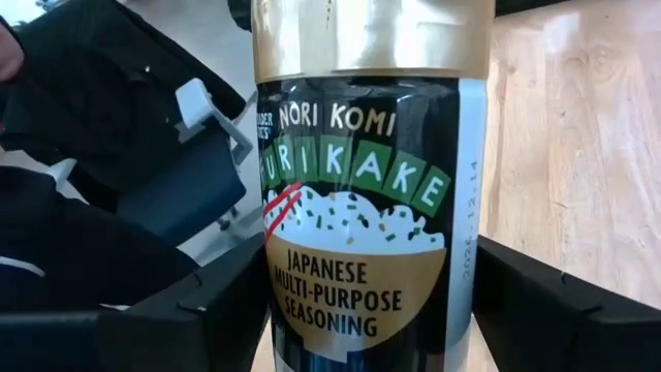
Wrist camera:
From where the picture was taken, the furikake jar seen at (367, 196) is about 6.7 cm away.
